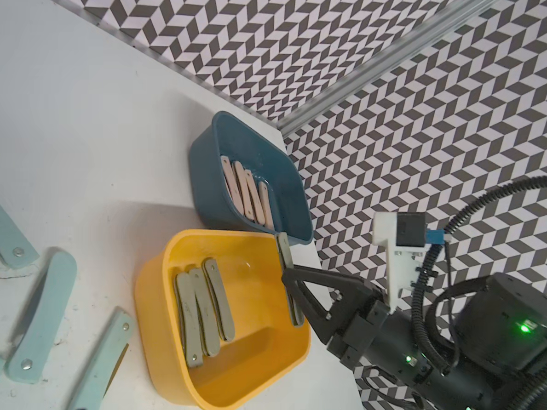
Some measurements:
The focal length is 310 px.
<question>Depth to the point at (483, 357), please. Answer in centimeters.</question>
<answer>26.2 centimeters</answer>
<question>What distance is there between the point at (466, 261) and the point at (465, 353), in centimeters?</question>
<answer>47.4 centimeters</answer>
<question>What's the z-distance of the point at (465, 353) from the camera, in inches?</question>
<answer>10.7 inches</answer>
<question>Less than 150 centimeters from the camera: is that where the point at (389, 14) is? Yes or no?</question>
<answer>Yes</answer>
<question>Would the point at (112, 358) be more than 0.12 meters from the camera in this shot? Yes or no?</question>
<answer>Yes</answer>
